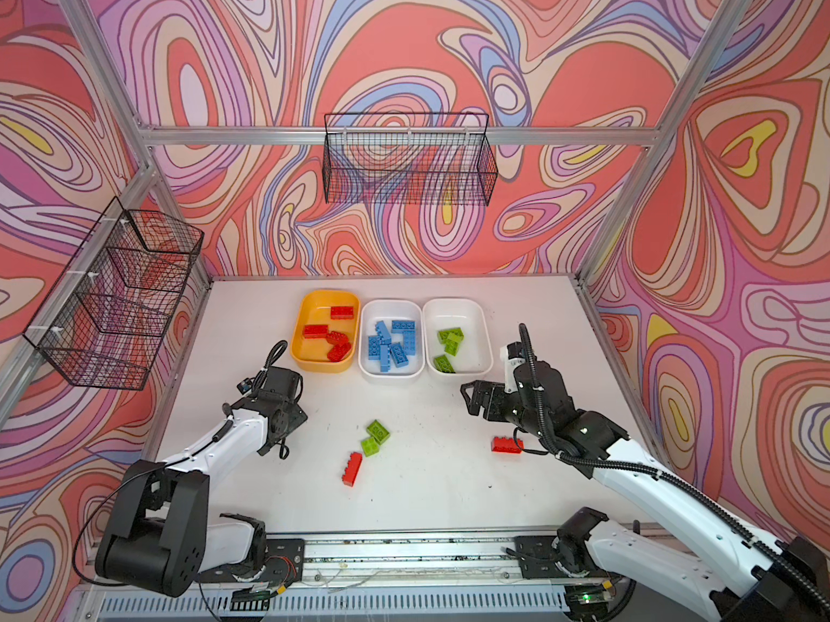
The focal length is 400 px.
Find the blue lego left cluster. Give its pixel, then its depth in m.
(373, 343), 1.050 m
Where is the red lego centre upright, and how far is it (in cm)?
(335, 313), 111.9 cm
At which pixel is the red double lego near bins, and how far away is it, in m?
(310, 332), 1.082 m
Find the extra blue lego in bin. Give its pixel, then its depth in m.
(410, 337), 1.078 m
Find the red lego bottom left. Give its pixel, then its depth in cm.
(352, 466), 84.2 cm
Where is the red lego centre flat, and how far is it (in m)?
(340, 346), 1.035 m
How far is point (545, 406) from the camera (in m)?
0.597
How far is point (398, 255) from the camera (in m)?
1.244
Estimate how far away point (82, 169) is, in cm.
76.5
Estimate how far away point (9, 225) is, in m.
0.608
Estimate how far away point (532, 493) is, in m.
0.830
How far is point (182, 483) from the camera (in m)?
0.435
